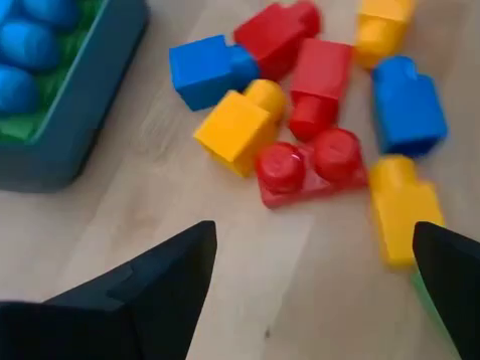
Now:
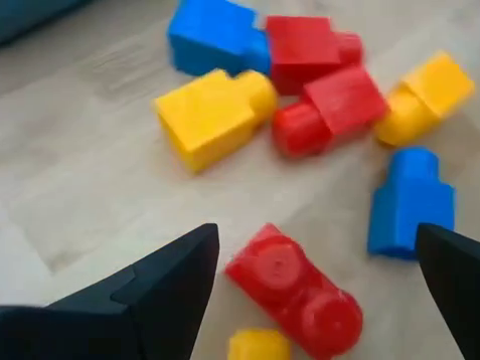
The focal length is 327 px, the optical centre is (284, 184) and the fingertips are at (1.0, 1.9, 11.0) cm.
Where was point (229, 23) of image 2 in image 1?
[211, 54]
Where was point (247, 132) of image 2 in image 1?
[271, 127]
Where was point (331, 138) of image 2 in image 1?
[338, 103]
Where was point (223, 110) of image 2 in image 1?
[245, 117]
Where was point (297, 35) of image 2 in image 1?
[261, 29]
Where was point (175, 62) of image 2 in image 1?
[191, 106]
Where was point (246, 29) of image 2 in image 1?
[223, 51]
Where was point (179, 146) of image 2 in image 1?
[224, 161]
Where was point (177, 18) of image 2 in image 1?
[175, 73]
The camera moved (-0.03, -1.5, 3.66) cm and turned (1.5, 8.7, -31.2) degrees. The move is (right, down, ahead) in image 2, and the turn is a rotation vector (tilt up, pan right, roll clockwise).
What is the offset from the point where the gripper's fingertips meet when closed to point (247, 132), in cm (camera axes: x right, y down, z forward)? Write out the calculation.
Same point in image 1: (271, 127)
Lens distortion: small
With the camera's turn undone = (271, 127) rotated by (-1.5, -8.7, 31.2) degrees = (253, 123)
Parallax in y = 123 - 132 = -9 px, too small to triangulate
Depth by eye ≈ 16.6 cm
Right of the camera = (x - centre x) * depth / focal length = (247 - 284) * 16.6 / 327 = -1.9 cm
Down from the camera = (y - centre y) * depth / focal length = (132 - 184) * 16.6 / 327 = -2.6 cm
From the fingertips = (right, down, depth) - fingertips = (-1.9, -2.6, 16.6) - (1.0, 1.9, 11.0) = (-2.9, -4.5, 5.6) cm
Between the fingers? no
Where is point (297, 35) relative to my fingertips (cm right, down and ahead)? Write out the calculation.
Same point in image 1: (261, 29)
Lens distortion: small
With the camera's turn undone = (261, 29) rotated by (-1.5, -8.7, 31.2) degrees = (295, 36)
Parallax in x = 295 - 297 = -2 px, too small to triangulate
Depth by eye ≈ 17.2 cm
Right of the camera = (x - centre x) * depth / focal length = (297 - 284) * 17.2 / 327 = 0.7 cm
Down from the camera = (y - centre y) * depth / focal length = (35 - 184) * 17.2 / 327 = -7.8 cm
From the fingertips = (right, down, depth) - fingertips = (0.7, -7.8, 17.2) - (1.0, 1.9, 11.0) = (-0.3, -9.7, 6.2) cm
Between the fingers? no
